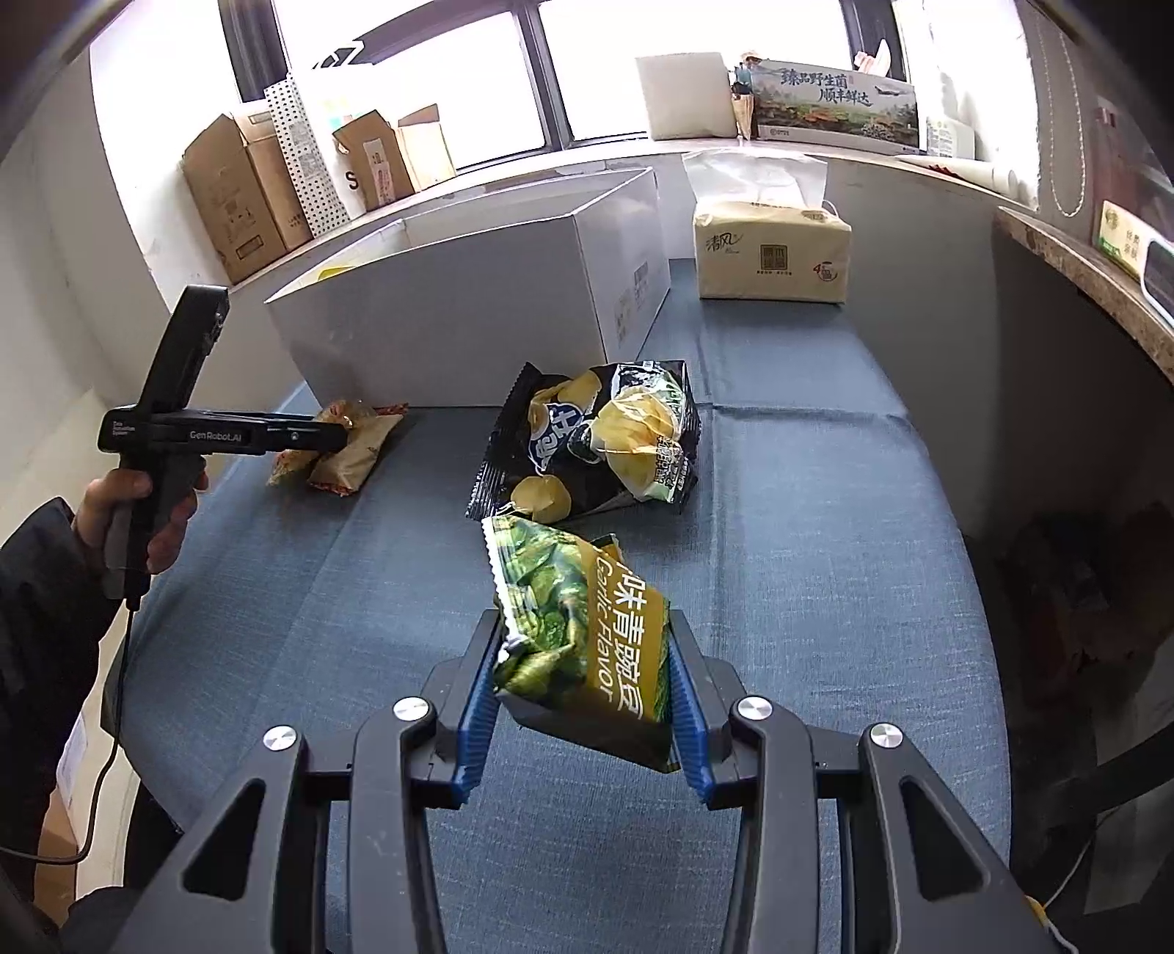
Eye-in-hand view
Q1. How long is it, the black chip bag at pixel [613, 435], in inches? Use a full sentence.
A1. End to end, the black chip bag at pixel [613, 435] spans about 4.4 in.

